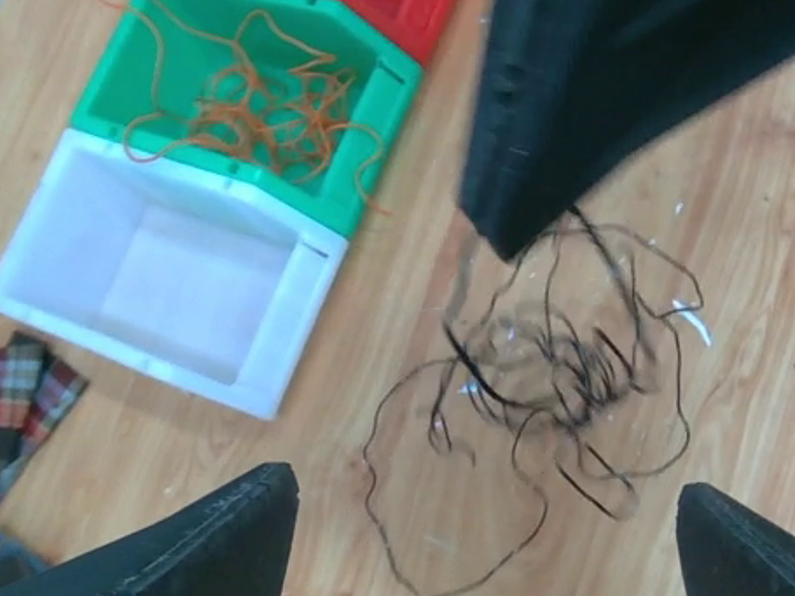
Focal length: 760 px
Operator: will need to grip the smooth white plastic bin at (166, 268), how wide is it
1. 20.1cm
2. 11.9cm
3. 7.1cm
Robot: 2
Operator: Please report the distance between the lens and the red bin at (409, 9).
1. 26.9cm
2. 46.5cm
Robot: 2
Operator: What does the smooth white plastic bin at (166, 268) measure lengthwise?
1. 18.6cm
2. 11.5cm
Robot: 1
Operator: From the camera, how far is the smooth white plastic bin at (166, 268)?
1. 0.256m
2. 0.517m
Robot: 2
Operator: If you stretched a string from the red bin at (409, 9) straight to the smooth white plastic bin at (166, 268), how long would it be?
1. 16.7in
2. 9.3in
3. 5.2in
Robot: 2
